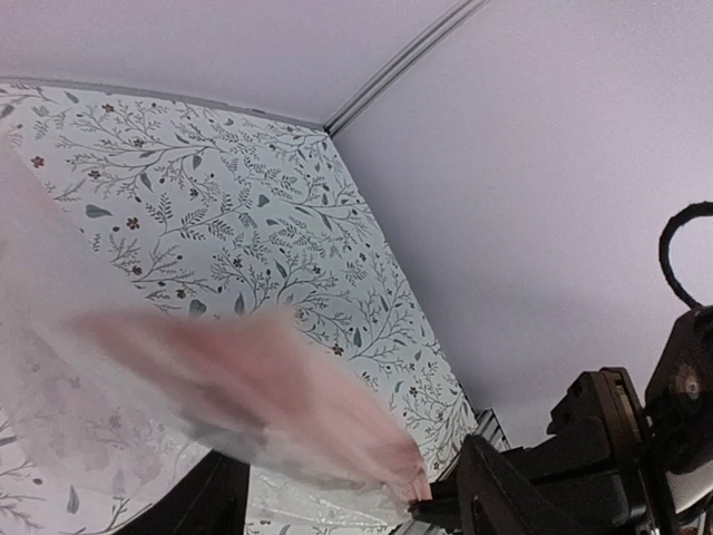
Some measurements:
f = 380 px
[request] The spot at pixel (379,291) or the spot at pixel (79,78), which one's closer? Answer in a sentence.
[reply] Of the spot at pixel (79,78) and the spot at pixel (379,291), the camera is closer to the spot at pixel (79,78).
[request] Give the depth of the spot at pixel (281,149) relative to the camera. Report lengths in metres. Answer in a sentence.
[reply] In this image, the depth of the spot at pixel (281,149) is roughly 0.663 meters.
[request] How far is the spot at pixel (574,467) from me, looking through this camera in metres? Answer in a sentence.
[reply] The spot at pixel (574,467) appears at a camera distance of 0.112 meters.
